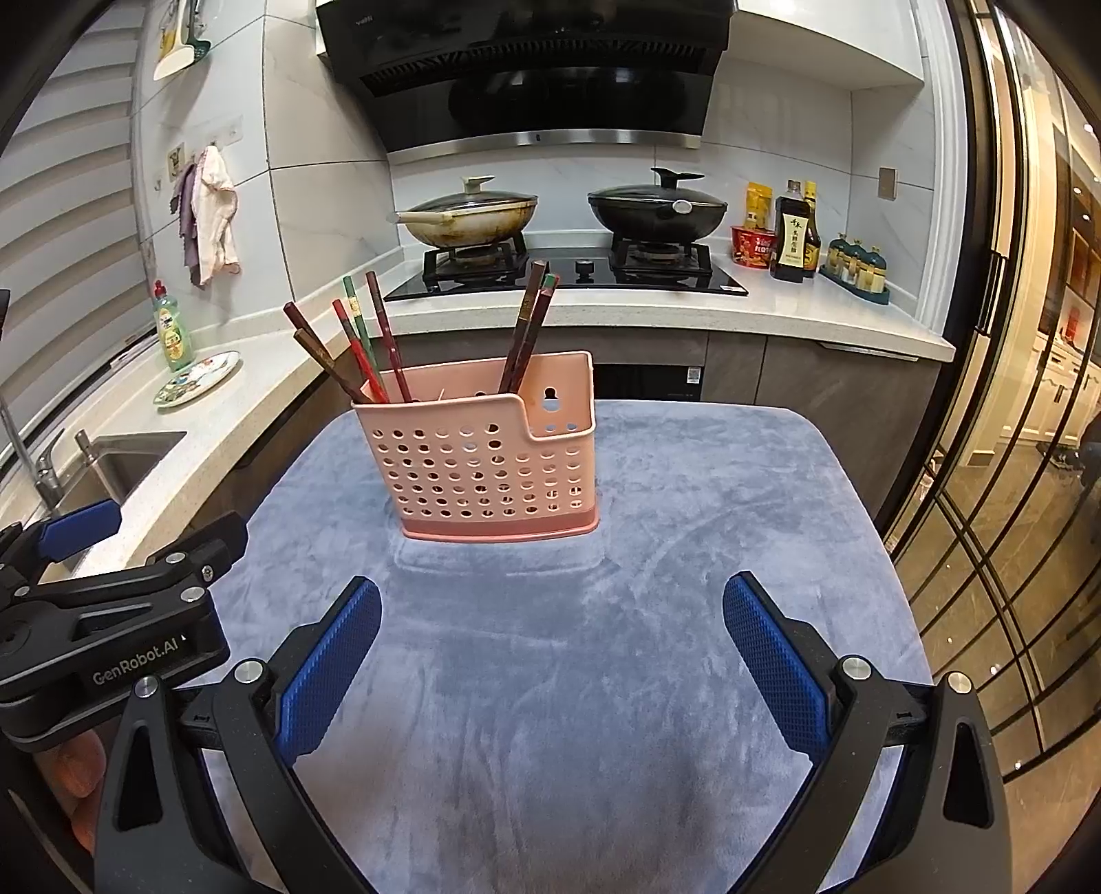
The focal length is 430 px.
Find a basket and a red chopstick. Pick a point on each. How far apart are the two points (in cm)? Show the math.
Basket: pixel (475, 467), depth ~ 32.8 cm
Red chopstick: pixel (338, 305), depth ~ 31.0 cm
Difference in the image plane ~ 18.2 cm
Depth difference = 32.8 - 31.0 = 1.8 cm
Distance = sqrt(difference in the image plane**2 + depth difference**2) = sqrt(18.2**2 + 1.8**2) = 18.3 cm
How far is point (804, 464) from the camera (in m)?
0.42
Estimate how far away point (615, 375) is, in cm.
79.6
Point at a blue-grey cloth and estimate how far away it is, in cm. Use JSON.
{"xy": [552, 715], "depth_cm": 24.8}
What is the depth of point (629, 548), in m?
0.36
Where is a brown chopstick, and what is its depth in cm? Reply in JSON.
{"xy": [303, 340], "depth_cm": 24.4}
